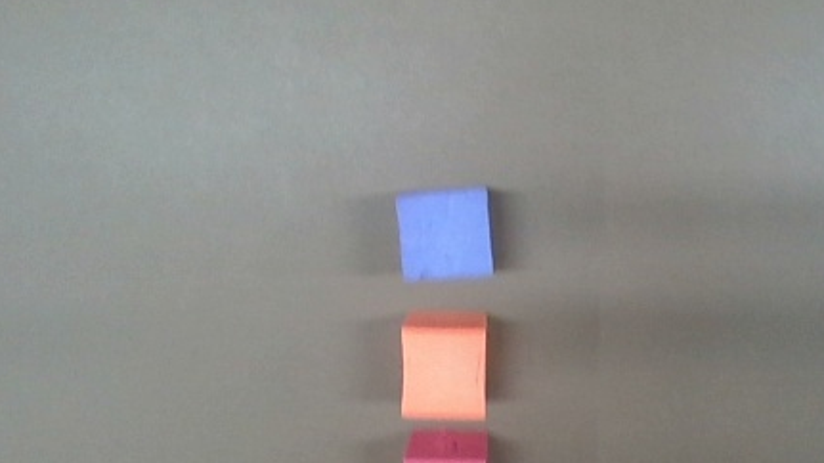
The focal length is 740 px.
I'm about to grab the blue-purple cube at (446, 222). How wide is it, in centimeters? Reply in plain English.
The blue-purple cube at (446, 222) is roughly 6.1 cm across.
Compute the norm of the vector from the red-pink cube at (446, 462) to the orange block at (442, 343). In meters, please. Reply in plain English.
As the crow flies, the red-pink cube at (446, 462) to the orange block at (442, 343) is 0.088 m.
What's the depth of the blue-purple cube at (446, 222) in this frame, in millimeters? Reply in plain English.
Relative to the camera, the blue-purple cube at (446, 222) sits at a depth of 504 mm.
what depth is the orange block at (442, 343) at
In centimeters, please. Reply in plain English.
The camera sees the orange block at (442, 343) at a depth of 52.3 cm.
